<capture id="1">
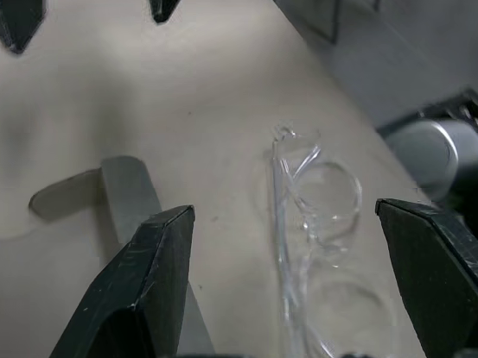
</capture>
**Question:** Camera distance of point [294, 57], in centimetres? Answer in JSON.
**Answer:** {"value_cm": 22.7}

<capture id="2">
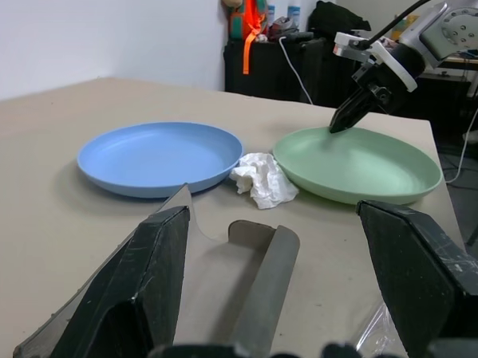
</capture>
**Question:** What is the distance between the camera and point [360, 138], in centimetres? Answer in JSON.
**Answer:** {"value_cm": 42.1}

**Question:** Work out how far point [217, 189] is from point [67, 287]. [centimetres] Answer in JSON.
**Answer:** {"value_cm": 16.5}

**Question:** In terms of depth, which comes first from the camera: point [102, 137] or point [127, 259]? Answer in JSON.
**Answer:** {"value": "point [127, 259]"}

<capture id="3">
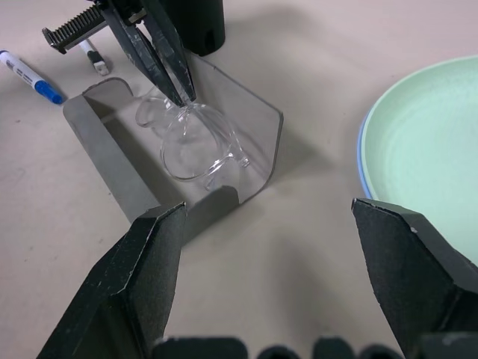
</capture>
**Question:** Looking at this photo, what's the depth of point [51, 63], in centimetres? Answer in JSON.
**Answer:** {"value_cm": 31.5}

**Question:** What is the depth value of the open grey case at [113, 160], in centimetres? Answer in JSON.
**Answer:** {"value_cm": 18.7}

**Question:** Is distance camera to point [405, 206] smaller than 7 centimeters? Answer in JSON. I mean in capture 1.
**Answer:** {"value": false}

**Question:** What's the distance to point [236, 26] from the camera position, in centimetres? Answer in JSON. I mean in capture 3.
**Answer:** {"value_cm": 32.3}

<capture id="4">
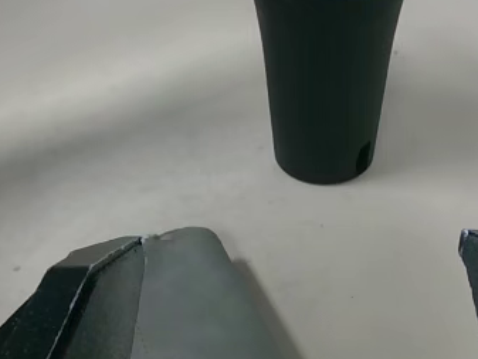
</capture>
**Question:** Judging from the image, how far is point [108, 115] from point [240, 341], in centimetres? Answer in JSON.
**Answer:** {"value_cm": 22.5}

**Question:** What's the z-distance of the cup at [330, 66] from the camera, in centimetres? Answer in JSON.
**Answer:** {"value_cm": 26.0}

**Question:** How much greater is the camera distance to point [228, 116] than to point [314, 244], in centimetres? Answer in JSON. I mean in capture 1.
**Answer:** {"value_cm": 4.3}

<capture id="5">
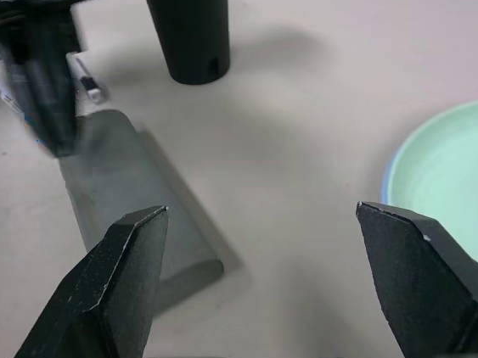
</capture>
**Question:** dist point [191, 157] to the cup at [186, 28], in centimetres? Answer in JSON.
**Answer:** {"value_cm": 9.9}

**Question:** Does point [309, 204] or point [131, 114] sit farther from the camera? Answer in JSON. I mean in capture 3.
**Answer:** {"value": "point [131, 114]"}

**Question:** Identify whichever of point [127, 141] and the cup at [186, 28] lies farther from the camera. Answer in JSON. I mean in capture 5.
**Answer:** {"value": "cup at [186, 28]"}

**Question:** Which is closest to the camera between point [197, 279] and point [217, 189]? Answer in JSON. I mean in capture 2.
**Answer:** {"value": "point [197, 279]"}

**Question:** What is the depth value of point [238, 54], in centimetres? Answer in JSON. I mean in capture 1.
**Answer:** {"value_cm": 23.2}

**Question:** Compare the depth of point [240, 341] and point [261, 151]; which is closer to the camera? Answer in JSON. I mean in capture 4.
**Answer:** {"value": "point [240, 341]"}

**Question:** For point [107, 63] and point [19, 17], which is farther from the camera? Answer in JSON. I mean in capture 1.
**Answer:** {"value": "point [107, 63]"}

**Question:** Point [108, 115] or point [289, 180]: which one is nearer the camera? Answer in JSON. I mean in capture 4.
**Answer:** {"value": "point [289, 180]"}

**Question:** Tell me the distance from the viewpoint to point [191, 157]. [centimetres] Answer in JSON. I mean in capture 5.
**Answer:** {"value_cm": 24.0}

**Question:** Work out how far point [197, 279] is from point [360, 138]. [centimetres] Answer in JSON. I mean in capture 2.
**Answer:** {"value_cm": 30.9}

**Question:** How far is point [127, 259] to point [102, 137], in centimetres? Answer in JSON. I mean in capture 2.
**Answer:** {"value_cm": 35.2}

